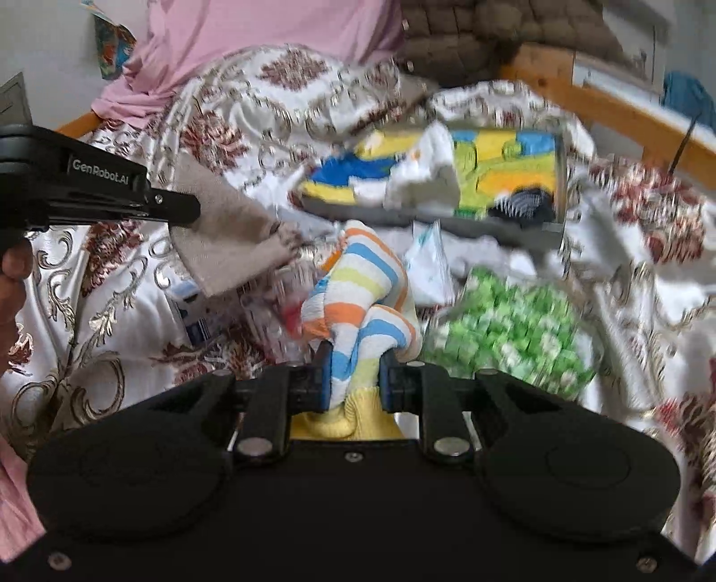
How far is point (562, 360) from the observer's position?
223 millimetres

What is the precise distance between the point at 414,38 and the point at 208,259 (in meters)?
0.84

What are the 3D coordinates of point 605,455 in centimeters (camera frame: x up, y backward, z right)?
(-3.1, -4.8, 4.7)

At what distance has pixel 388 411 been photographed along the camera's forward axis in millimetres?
106

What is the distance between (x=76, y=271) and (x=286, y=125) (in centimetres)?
50.9

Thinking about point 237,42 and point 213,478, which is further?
point 237,42

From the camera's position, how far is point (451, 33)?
0.62 metres

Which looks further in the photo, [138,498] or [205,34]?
[205,34]

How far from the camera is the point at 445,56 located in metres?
0.67

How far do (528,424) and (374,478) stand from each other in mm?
36

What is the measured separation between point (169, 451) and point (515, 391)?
0.290 feet

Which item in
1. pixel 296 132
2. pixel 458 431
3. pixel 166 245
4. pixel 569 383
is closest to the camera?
pixel 458 431

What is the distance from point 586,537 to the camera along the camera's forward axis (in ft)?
0.11

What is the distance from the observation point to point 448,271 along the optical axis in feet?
1.09

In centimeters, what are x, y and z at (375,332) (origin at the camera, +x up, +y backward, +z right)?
(-1.4, -14.1, 0.4)

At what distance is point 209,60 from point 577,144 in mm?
1033

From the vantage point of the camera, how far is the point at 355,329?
0.14 meters

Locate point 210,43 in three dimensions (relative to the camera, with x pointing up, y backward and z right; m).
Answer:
(0.808, -0.746, -0.487)

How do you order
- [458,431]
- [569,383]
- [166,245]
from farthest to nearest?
[166,245]
[569,383]
[458,431]

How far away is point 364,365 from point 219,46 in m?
1.14

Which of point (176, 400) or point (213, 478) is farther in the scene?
point (176, 400)

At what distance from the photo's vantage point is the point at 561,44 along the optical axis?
0.58 m

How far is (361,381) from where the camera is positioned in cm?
12.4
